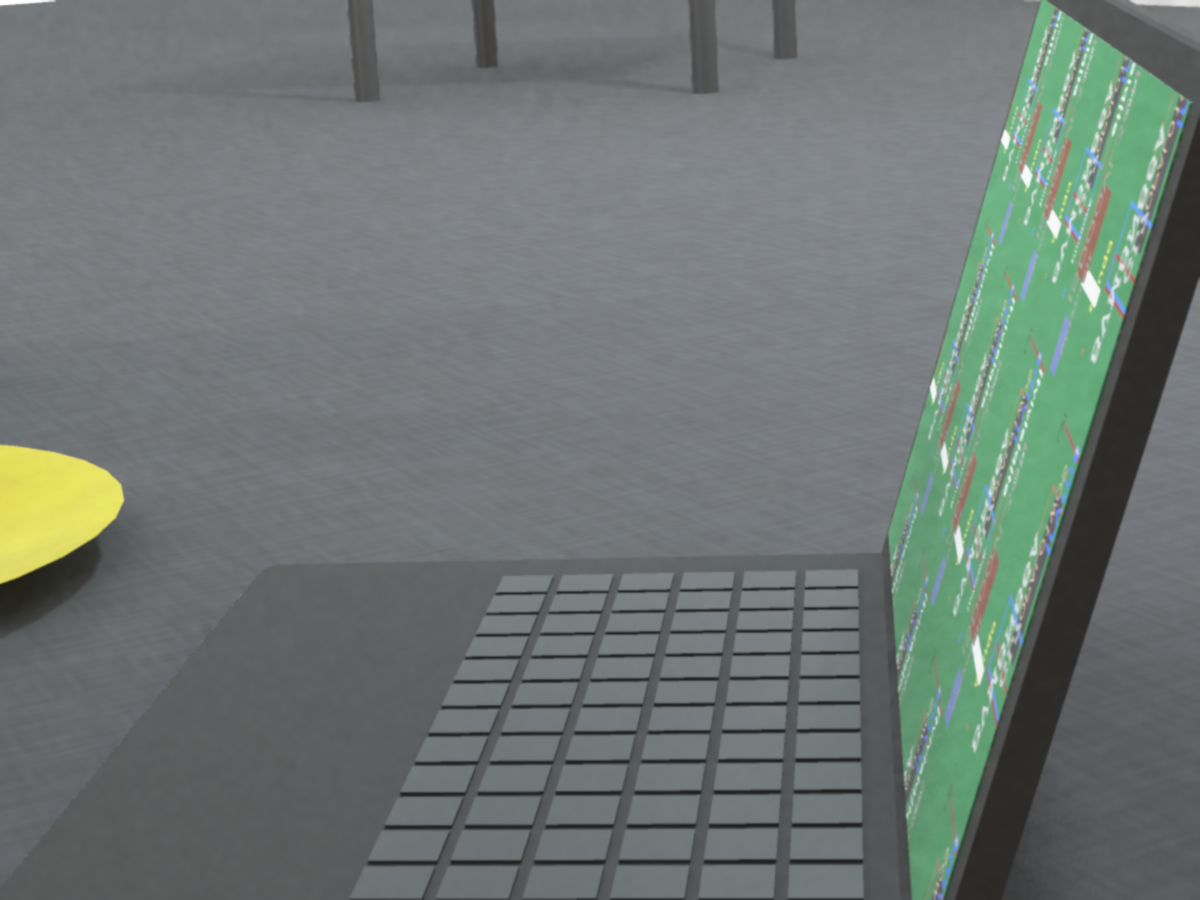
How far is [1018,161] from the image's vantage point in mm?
598

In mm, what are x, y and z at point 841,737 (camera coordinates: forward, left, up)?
(553, -60, -72)

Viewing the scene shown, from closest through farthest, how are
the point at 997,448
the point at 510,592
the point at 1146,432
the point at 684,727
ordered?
the point at 1146,432 → the point at 997,448 → the point at 684,727 → the point at 510,592

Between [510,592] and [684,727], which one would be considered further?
[510,592]

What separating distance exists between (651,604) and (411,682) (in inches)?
3.40

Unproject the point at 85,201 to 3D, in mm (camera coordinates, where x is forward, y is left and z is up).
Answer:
(1722, 401, 194)

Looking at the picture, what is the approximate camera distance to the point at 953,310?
0.669 m

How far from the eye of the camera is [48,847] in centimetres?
51.7

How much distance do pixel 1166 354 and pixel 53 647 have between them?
16.74 inches

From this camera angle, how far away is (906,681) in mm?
549

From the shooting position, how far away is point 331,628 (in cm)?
65.9

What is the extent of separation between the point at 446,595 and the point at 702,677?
0.374 feet

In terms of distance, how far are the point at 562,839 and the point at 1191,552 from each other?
30.4 centimetres

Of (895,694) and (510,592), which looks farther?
(510,592)

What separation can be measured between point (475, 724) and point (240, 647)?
0.103 meters

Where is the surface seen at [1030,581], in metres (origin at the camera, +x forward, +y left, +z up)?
(0.404, -0.079, -0.024)

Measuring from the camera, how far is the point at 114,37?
376.8cm

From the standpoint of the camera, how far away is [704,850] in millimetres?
496

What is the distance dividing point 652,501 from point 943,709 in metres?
0.350

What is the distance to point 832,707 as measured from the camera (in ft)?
1.880

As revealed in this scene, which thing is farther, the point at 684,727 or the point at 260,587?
the point at 260,587

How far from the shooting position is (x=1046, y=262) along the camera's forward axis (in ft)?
1.615

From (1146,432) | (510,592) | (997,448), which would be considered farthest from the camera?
(510,592)
